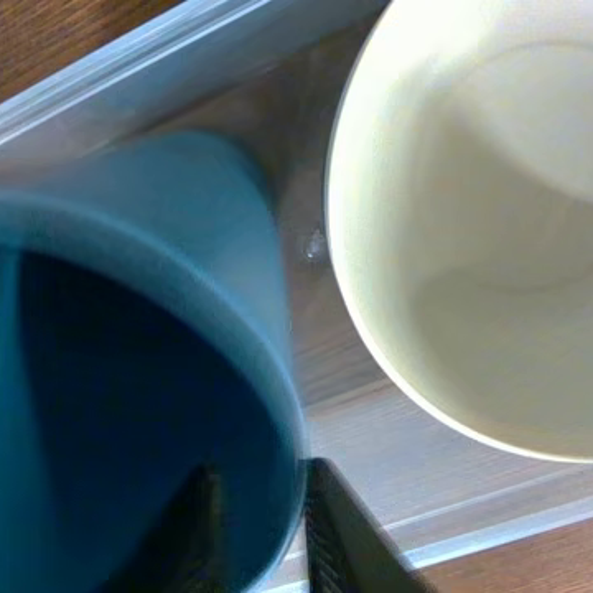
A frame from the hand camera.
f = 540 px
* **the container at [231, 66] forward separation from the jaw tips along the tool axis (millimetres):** 169
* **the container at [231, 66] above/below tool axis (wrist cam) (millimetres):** up 61
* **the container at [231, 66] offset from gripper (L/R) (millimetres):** left 15
